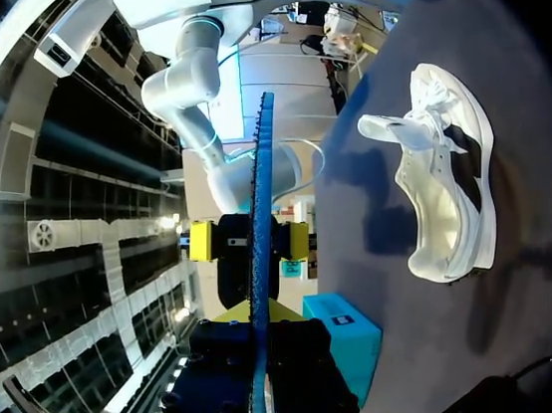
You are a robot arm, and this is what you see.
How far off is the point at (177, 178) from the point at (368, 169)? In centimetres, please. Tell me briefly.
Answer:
approx 635 centimetres
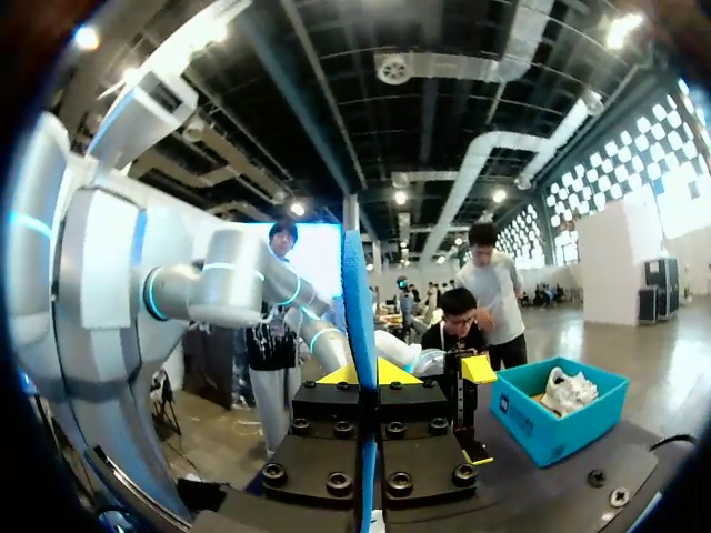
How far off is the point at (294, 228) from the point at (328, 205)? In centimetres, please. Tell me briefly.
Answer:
approx 569 centimetres
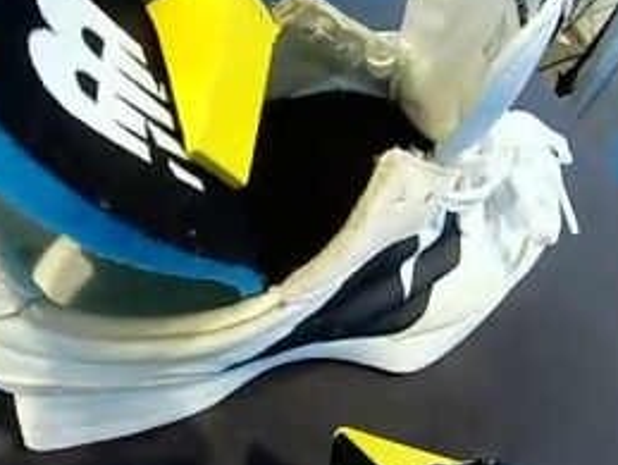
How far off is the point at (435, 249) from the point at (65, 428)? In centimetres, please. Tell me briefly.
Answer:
approx 14 centimetres
